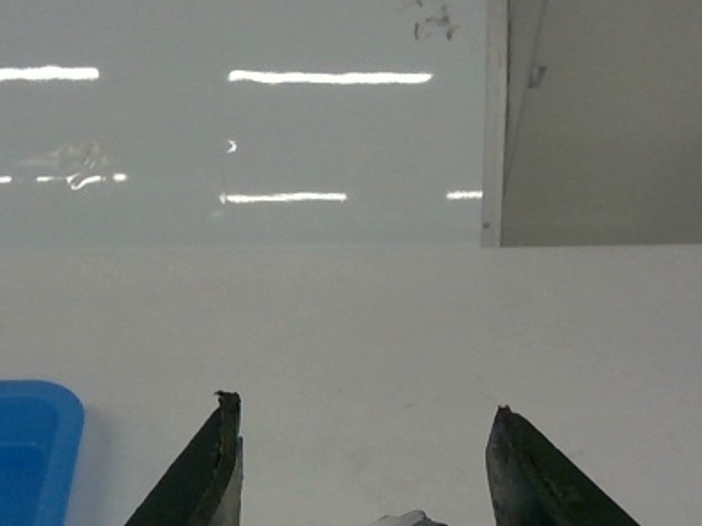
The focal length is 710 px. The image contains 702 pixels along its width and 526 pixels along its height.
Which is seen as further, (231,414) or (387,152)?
(387,152)

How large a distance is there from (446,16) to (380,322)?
0.290 meters

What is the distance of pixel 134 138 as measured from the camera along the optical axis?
23.35 inches

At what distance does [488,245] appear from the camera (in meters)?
0.669

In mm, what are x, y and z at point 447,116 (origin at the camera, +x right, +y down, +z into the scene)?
(86, -132, 649)

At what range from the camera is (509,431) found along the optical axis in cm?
9.3

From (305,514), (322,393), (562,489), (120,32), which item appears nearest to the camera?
(562,489)

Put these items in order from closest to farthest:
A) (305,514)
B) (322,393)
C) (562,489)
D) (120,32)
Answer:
(562,489) < (305,514) < (322,393) < (120,32)

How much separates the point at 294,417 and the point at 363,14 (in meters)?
0.365

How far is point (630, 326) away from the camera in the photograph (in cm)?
56.6

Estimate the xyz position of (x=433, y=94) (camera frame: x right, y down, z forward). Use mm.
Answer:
(73, -152, 644)

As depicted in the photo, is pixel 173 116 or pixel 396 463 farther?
pixel 173 116

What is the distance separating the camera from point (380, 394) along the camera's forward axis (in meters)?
0.470

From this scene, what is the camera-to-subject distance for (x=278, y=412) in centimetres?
44.6

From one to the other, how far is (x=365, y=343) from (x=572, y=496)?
43.6 cm

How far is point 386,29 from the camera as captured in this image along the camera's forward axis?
62.8cm

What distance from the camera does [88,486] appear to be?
1.228 feet

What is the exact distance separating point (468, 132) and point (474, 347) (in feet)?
0.733

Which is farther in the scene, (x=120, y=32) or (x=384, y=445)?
(x=120, y=32)

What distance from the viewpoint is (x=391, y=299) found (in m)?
0.567

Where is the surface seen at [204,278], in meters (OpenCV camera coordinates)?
(-0.119, 0.013, 0.567)

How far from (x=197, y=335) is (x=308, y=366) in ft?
0.278

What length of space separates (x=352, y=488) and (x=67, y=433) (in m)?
0.160
